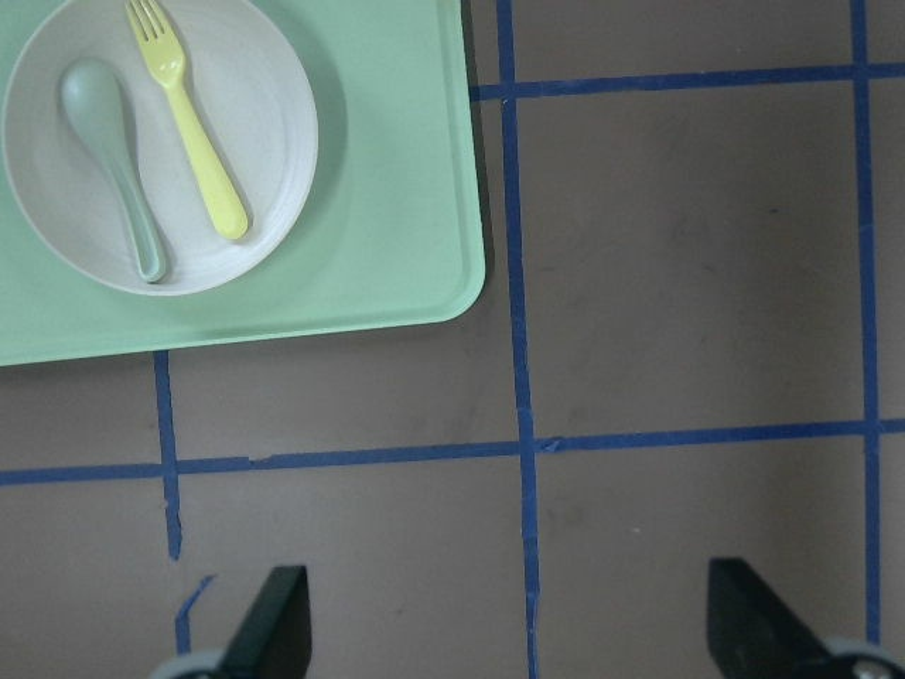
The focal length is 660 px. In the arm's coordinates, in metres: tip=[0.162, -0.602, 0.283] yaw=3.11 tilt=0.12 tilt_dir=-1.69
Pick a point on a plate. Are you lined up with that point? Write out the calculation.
Plate: pixel (249, 91)
Going straight down, the gripper lands at: (473, 430)
Offset right in the picture ≈ -0.142 m
Offset up in the picture ≈ 0.229 m
Picture right, in the arm's axes = (cos(yaw), sin(yaw)) = (cos(3.11), sin(3.11)) = (-1.000, 0.032)
Picture up, in the arm's axes = (-sin(yaw), cos(yaw)) = (-0.032, -1.000)
Move = offset right × picture right + offset up × picture up = -0.142 × (-1.000, 0.032) + 0.229 × (-0.032, -1.000) = (0.135, -0.234) m
New position = tip + move = (0.162, -0.602) + (0.135, -0.234) = (0.297, -0.836) m
Length of the move = √(0.135² + (-0.234)²) = 0.270 m
Lined up (within 0.02 m)? 0.270 ≥ 0.02, so no
